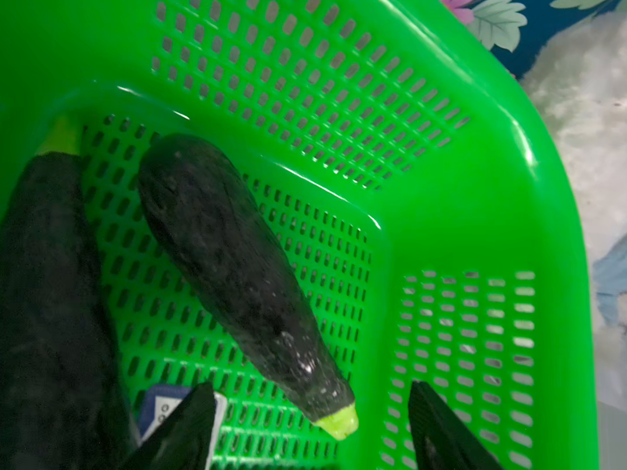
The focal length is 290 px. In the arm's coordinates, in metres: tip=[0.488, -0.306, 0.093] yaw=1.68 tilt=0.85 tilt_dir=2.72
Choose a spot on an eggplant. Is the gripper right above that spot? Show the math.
Eggplant: at (210, 230)
Going straight down, the gripper lands at: (279, 376)
Offset right in the image ≈ -0.033 m
Offset up in the image ≈ 0.053 m
Image right, in the arm's axes = (cos(yaw), sin(yaw)) = (cos(1.68), sin(1.68)) = (-0.109, 0.994)
Image up, in the arm's axes = (-sin(yaw), cos(yaw)) = (-0.994, -0.109)
Move = offset right × image right + offset up × image up = -0.033 × (-0.109, 0.994) + 0.053 × (-0.994, -0.109) = (-0.049, -0.039) m
Goal = tip + move = (0.488, -0.306) + (-0.049, -0.039) = (0.439, -0.345) m
Length of the move = √((-0.049)² + (-0.039)²) = 0.063 m
Lined up (within 0.02 m)? 0.063 ≥ 0.02, so no
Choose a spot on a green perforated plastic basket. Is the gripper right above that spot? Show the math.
Green perforated plastic basket: at (382, 133)
Going straight down, the gripper lands at: (279, 376)
Offset right in the image ≈ 0.041 m
Offset up in the image ≈ 0.104 m
Image right, in the arm's axes = (cos(yaw), sin(yaw)) = (cos(1.68), sin(1.68)) = (-0.109, 0.994)
Image up, in the arm's axes = (-sin(yaw), cos(yaw)) = (-0.994, -0.109)
Move = offset right × image right + offset up × image up = 0.041 × (-0.109, 0.994) + 0.104 × (-0.994, -0.109) = (-0.108, 0.029) m
Goal = tip + move = (0.488, -0.306) + (-0.108, 0.029) = (0.380, -0.277) m
Length of the move = √((-0.108)² + 0.029²) = 0.112 m
Lined up (within 0.02 m)? 0.112 ≥ 0.02, so no
